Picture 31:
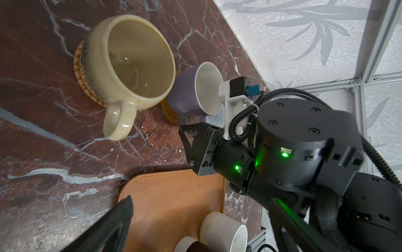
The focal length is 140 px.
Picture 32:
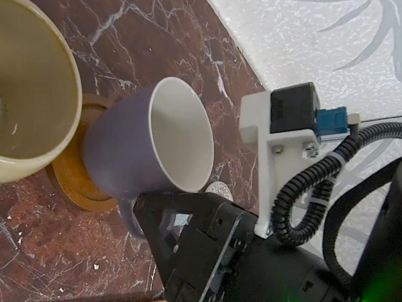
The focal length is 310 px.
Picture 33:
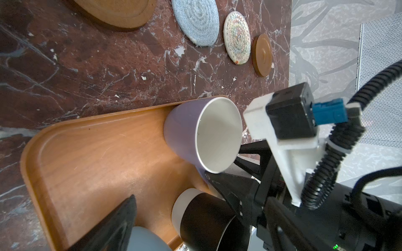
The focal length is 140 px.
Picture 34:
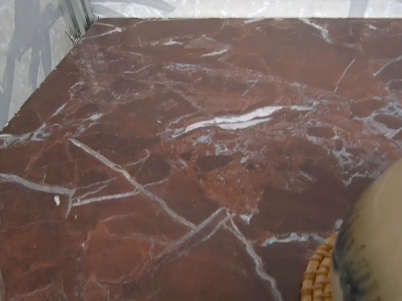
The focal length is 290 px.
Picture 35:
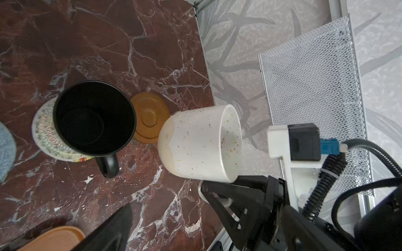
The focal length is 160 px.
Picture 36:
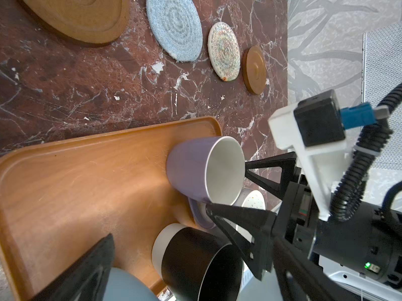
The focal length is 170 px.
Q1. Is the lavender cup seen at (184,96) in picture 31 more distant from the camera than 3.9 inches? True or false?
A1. true

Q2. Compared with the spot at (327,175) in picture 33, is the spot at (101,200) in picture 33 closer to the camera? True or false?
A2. false

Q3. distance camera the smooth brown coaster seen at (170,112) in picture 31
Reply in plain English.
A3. 11.4 inches or so.

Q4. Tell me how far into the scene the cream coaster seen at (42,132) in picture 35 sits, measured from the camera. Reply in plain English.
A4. 9.2 inches or so.

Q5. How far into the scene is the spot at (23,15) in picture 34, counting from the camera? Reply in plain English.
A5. I'd say 14.2 inches.

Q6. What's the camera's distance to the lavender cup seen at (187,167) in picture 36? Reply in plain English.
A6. I'd say 8.6 inches.

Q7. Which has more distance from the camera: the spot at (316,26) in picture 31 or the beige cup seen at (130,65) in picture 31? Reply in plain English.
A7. The spot at (316,26) in picture 31, by depth.

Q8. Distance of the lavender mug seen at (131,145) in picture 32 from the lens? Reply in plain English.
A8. Around 8.9 inches.

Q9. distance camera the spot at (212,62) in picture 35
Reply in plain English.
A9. The spot at (212,62) in picture 35 sits about 24.4 inches away.

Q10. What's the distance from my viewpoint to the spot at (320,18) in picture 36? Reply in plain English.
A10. Approximately 24.5 inches.

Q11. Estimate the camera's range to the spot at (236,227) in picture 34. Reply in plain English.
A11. Depth: 7.5 inches.

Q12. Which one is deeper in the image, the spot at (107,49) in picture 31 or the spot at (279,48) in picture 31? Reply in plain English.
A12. The spot at (279,48) in picture 31, it's more distant.

